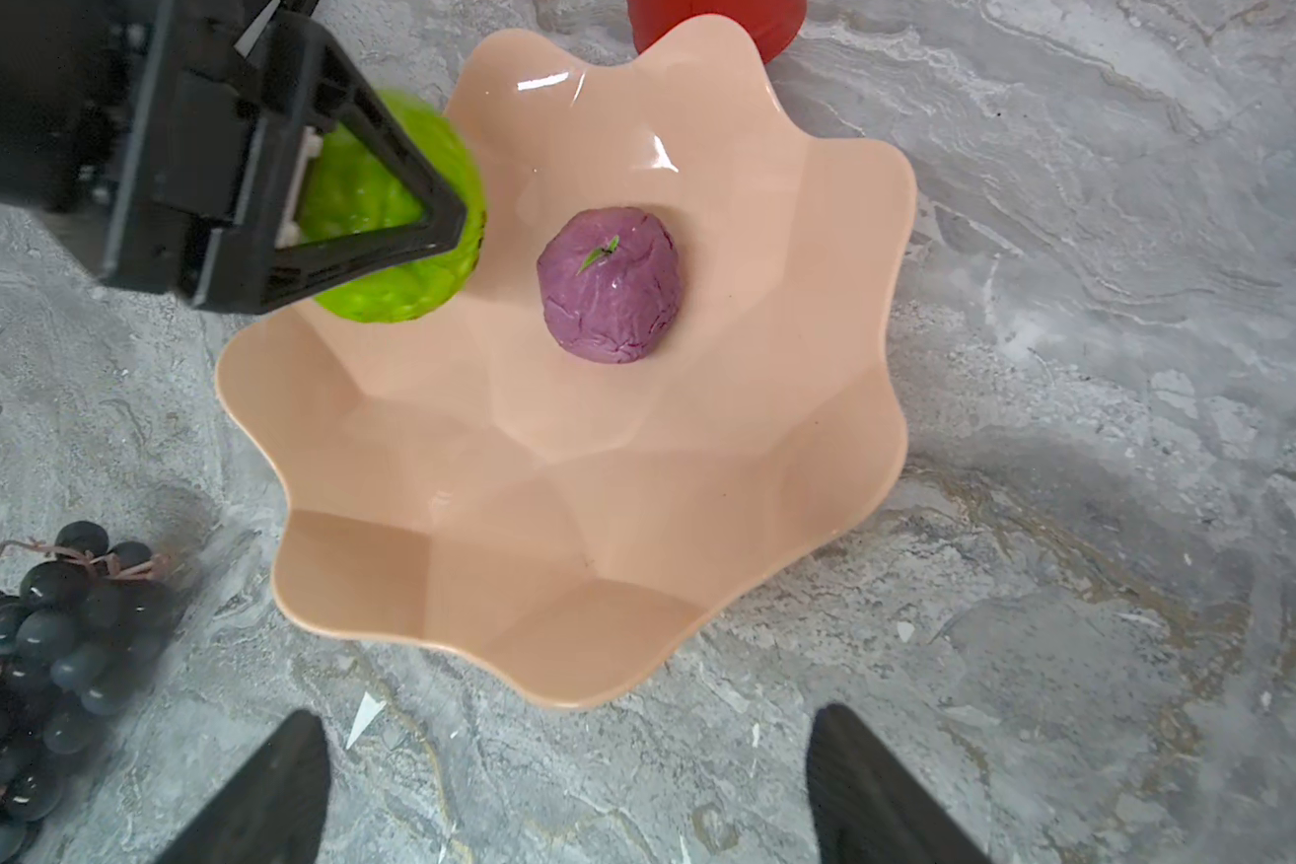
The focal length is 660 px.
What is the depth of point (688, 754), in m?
0.219
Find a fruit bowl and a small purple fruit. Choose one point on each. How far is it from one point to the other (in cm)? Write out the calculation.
Fruit bowl: pixel (584, 666), depth: about 18.1 cm
Small purple fruit: pixel (609, 289), depth: about 23.4 cm
Offset in the image plane: about 10.3 cm
Depth offset = 23.4 - 18.1 = 5.3 cm
Straight-line distance = sqrt(offset in the image plane^2 + depth offset^2) = sqrt(10.3^2 + 5.3^2) = 11.6 cm
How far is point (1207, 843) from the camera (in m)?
0.178
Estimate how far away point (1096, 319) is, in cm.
24.1
